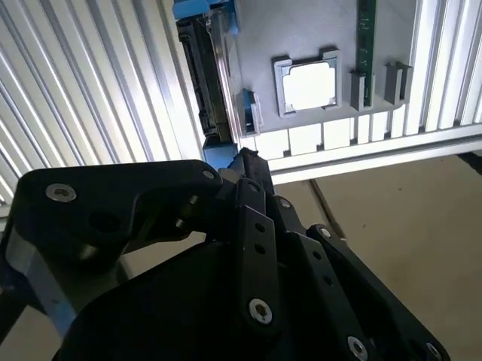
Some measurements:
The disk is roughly 1.4 cm across.
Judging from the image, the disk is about 6.6 cm long.
